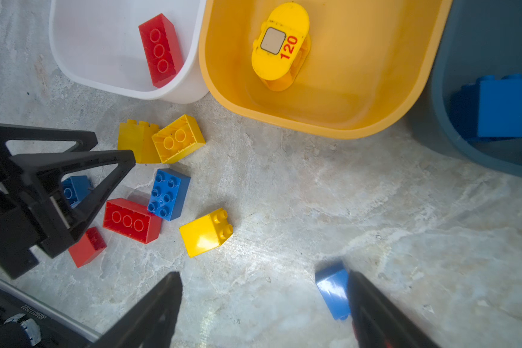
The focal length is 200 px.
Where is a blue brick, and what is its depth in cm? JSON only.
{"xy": [502, 108], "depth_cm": 14.4}
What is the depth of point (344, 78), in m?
0.195
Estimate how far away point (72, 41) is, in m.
0.208
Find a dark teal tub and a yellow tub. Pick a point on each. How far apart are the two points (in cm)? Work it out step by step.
Dark teal tub: at (490, 29), depth: about 16.9 cm
Yellow tub: at (318, 129), depth: about 14.1 cm
Difference in the image plane: about 17.2 cm
Depth difference = 16.9 - 14.1 = 2.8 cm
Distance = sqrt(difference in the image plane^2 + depth difference^2) = sqrt(17.2^2 + 2.8^2) = 17.4 cm
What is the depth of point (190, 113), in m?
0.237
